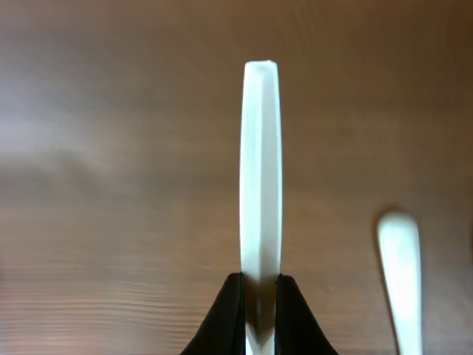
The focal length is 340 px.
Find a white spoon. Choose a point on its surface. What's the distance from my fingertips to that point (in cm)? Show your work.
Where the fingertips would meet: at (259, 290), depth ≈ 9.5 cm
White spoon: at (398, 226), depth ≈ 19.7 cm
Forward = object depth - fingertip depth = 19.7 - 9.5 = 10.2 cm
Right of the fingertips ≈ 8.1 cm
Down from the fingertips ≈ 0.0 cm
Distance = √(forward² + right² + down²) = √(10.2² + 8.1² + 0.0²) = 13.0 cm
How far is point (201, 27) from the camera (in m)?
0.20
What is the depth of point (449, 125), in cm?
19.4
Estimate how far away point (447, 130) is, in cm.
19.5
